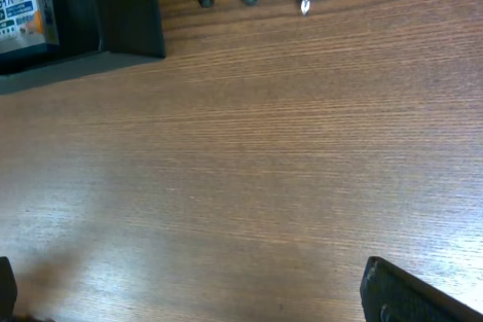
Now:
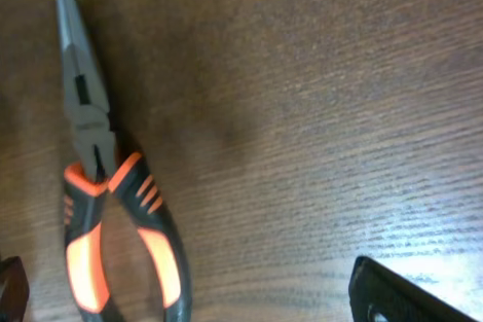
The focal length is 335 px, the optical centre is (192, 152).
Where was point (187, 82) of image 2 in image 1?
out of view
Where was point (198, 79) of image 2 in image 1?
out of view
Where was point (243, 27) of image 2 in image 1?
out of view
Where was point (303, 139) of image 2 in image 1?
out of view
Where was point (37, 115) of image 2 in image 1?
out of view
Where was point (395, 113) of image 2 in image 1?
out of view
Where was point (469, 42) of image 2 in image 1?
out of view
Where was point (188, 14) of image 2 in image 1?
out of view
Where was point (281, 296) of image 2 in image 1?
out of view
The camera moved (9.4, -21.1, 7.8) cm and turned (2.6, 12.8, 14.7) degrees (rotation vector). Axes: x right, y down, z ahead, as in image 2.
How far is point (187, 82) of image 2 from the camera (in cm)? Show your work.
Same point in image 1: out of view, so can't triangulate
Depth by eye ≈ 13.8 cm
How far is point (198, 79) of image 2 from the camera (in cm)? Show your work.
Same point in image 1: out of view, so can't triangulate
Depth by eye ≈ 13.7 cm
